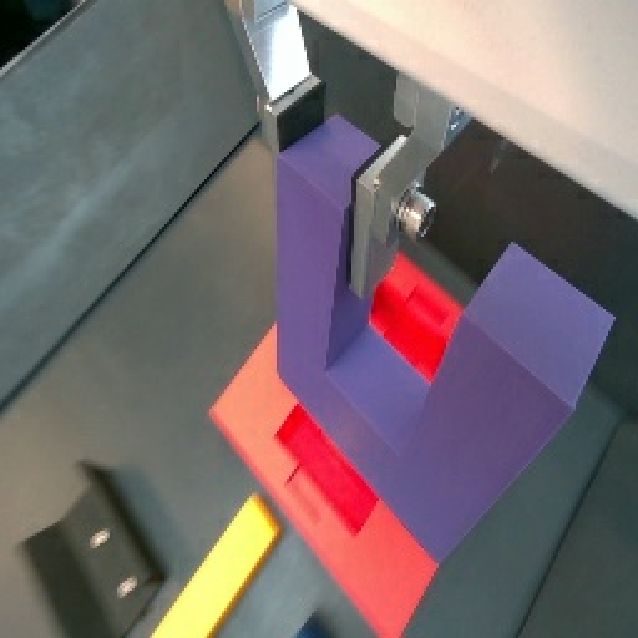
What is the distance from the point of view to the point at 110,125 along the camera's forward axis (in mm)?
497

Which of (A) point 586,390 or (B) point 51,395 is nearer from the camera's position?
(A) point 586,390

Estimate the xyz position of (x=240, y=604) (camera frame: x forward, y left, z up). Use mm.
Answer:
(385, 71, -214)

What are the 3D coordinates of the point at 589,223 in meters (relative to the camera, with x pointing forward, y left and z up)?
(0.352, -0.254, 0.066)

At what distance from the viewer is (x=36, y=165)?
1.531 feet

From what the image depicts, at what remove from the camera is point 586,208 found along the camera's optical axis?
1.140 feet

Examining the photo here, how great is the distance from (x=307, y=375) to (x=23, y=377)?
1.546 feet

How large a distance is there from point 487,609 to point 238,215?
1.462ft

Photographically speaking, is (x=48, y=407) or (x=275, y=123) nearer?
(x=275, y=123)

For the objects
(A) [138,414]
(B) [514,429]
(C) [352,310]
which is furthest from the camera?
(A) [138,414]

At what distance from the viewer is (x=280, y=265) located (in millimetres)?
153

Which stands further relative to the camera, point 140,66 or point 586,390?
point 140,66

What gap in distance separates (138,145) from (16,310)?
21.4cm

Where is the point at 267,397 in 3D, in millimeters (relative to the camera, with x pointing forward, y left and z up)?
(394, 45, -60)

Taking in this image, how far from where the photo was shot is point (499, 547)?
1.247 ft

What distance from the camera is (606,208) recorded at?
334 mm

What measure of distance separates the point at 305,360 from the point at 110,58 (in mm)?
486

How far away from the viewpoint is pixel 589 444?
0.40 meters

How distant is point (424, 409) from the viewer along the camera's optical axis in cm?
12.5

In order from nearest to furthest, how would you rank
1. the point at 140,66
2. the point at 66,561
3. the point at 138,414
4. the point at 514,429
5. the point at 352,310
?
the point at 514,429 → the point at 352,310 → the point at 66,561 → the point at 138,414 → the point at 140,66

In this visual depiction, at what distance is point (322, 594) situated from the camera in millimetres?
382

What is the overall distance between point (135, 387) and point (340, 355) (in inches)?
14.91

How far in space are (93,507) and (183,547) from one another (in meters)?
0.11
